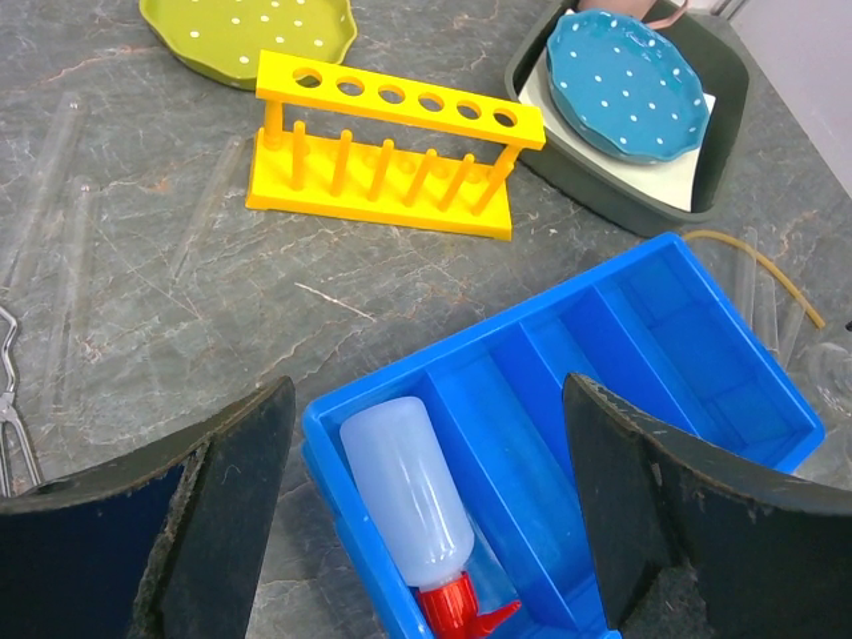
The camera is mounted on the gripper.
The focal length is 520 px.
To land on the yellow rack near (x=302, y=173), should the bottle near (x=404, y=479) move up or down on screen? up
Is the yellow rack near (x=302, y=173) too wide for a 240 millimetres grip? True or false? false
